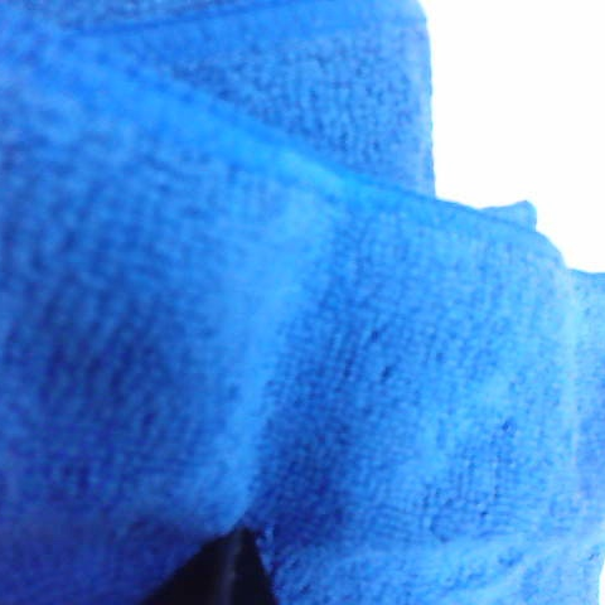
| end effector aim correction toward the blue rag | 4 mm to the left and 42 mm up |
